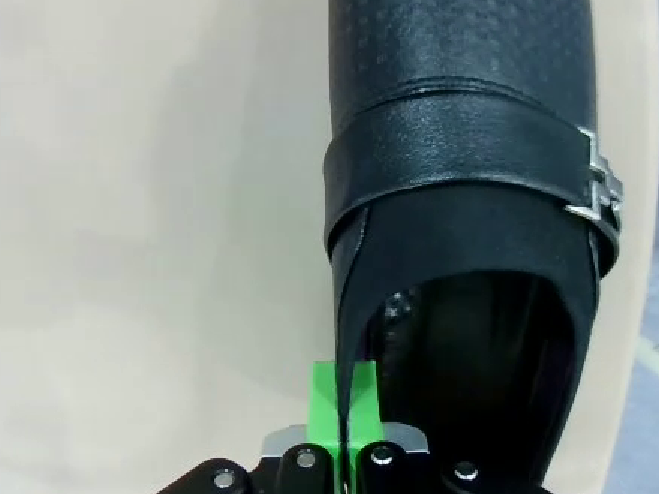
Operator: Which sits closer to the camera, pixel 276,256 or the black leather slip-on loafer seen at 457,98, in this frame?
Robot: The black leather slip-on loafer seen at 457,98 is in front.
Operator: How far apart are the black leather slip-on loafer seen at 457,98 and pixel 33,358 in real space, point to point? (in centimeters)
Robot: It's about 26.3 centimeters.
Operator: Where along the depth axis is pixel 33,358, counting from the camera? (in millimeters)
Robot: The camera is 265 millimeters from pixel 33,358.
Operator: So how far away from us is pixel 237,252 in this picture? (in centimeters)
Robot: Estimated at 22.4 centimeters.
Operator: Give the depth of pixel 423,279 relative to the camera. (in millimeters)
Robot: Its depth is about 105 millimeters.
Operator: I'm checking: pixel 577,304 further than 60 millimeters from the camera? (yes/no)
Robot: Yes
